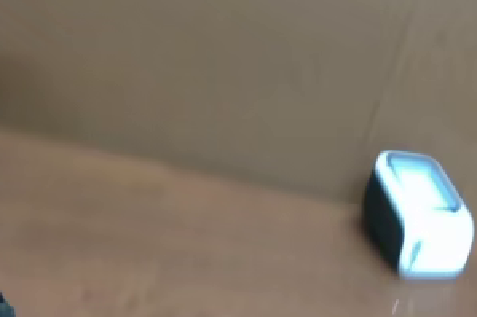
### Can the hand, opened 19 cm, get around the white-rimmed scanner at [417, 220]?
Yes.

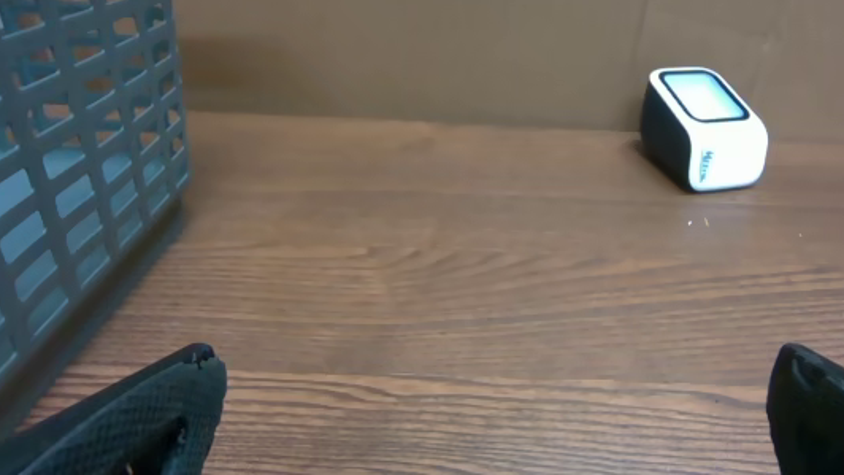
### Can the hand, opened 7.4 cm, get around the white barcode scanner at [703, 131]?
No.

